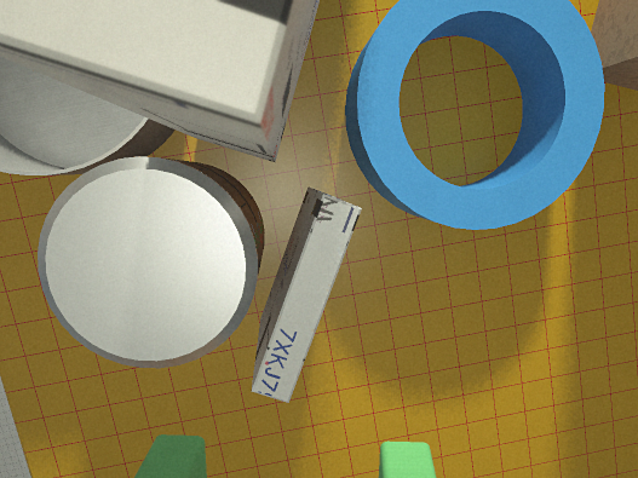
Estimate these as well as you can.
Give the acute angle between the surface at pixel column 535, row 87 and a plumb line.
0 degrees.
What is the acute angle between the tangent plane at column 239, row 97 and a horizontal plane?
0 degrees.
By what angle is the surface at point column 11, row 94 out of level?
0 degrees.
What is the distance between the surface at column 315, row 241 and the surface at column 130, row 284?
65 millimeters.
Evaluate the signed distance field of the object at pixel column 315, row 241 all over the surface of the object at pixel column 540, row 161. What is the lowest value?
19 millimeters.
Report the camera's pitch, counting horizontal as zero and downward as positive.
83 degrees.
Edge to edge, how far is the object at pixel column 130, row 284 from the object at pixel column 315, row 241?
10 millimeters.
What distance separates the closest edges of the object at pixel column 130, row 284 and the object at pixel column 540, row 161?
56 millimeters.
